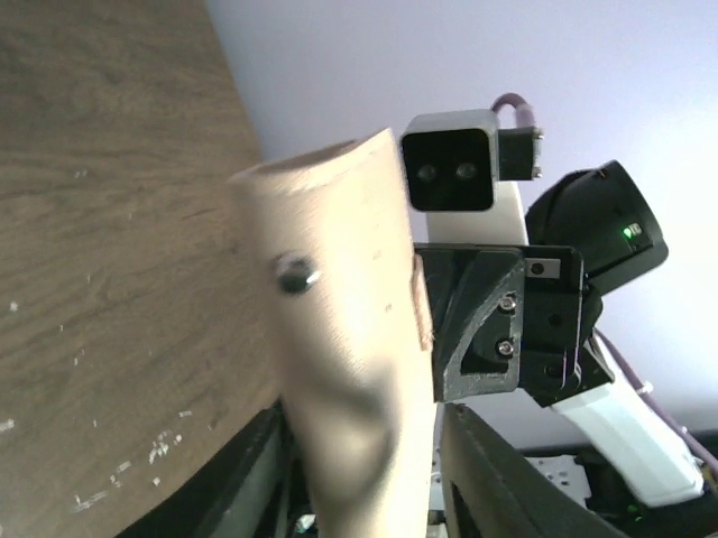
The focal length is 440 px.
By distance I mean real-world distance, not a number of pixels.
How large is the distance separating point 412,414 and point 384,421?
0.065 ft

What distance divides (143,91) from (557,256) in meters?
0.461

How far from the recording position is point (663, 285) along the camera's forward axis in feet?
2.191

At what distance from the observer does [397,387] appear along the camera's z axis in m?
0.096

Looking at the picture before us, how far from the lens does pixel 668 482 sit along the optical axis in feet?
1.236

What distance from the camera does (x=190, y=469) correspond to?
40.7cm

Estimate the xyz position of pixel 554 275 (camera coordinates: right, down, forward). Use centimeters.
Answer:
(9.3, 0.1, 21.3)

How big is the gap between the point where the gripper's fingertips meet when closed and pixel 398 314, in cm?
2.7

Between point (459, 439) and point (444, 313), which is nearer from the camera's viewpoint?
point (459, 439)

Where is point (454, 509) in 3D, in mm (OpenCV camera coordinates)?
(17, 45, 82)

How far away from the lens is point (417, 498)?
0.107m

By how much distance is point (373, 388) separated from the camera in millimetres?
84

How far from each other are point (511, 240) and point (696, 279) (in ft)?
2.012

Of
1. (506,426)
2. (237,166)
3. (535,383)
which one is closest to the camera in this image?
(535,383)

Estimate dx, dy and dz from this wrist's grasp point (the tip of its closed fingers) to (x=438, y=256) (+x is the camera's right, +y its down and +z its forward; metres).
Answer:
(0.034, -0.042, 0.107)

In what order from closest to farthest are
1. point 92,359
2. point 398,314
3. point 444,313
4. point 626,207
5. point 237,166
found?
point 398,314, point 444,313, point 626,207, point 92,359, point 237,166

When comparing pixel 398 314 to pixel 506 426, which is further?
pixel 506 426

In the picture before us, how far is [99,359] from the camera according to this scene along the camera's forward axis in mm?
348

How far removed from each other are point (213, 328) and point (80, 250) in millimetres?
166

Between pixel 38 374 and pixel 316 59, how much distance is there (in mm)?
574

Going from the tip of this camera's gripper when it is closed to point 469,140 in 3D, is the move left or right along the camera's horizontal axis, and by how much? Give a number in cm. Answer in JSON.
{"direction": "right", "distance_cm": 4.5}

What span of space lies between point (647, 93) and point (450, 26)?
289 mm

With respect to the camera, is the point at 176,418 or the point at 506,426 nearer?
the point at 176,418

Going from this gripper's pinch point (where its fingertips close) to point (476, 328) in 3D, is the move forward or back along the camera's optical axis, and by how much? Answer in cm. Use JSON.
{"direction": "forward", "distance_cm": 7.0}

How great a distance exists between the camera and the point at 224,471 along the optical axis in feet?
0.211

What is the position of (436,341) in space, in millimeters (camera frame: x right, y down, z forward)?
(26, 24, 155)

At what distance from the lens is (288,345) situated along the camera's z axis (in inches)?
2.88
